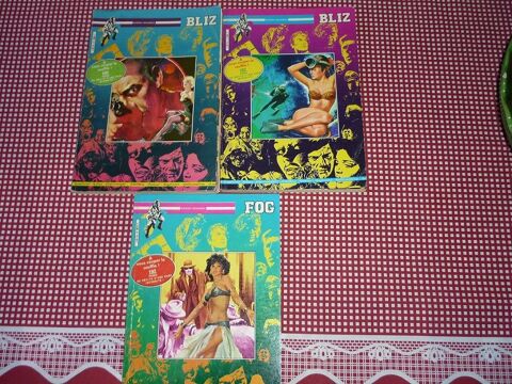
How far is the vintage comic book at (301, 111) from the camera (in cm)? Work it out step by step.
Edges: (292, 9), (292, 189)
Real size ≈ 16.7 cm
Apparent size = 189 − 9 = 180 px
Focal length ≈ 490 px
Depth = focal length × real size / apparent size = 490 × 16.7 / 180 = 45.5 cm
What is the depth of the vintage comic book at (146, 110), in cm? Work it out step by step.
Edges: (146, 10), (146, 191)
Real size ≈ 16.9 cm
Apparent size = 191 − 10 = 181 px
Depth = focal length × real size / apparent size = 490 × 16.9 / 181 = 45.8 cm
